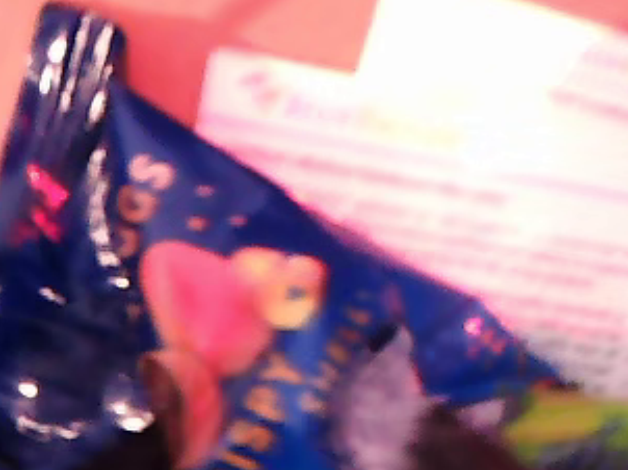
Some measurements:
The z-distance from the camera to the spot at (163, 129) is 4 inches.
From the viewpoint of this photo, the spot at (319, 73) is 5 inches away.
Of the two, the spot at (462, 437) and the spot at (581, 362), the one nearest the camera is the spot at (462, 437).
